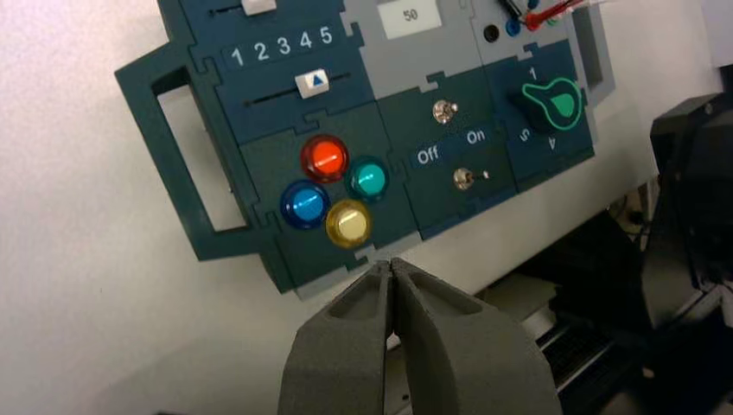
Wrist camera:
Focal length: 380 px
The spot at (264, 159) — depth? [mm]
Somewhere near 242 millimeters.
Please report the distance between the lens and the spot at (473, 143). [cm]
Depth: 30.3 centimeters.
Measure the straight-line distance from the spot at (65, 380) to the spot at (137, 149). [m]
Estimated: 0.184 meters.
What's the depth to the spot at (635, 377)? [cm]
Estimated at 36.9 centimeters.
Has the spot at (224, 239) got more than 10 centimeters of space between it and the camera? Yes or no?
Yes
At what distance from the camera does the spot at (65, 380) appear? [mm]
I'd estimate 280 millimeters.
